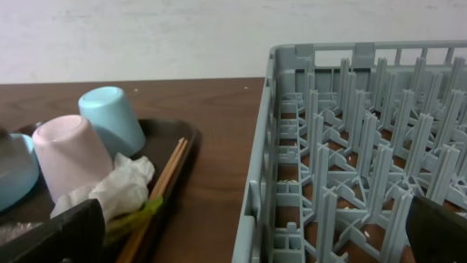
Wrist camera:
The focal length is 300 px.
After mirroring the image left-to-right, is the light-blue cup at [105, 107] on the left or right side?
right
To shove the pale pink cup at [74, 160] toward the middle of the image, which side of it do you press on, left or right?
left
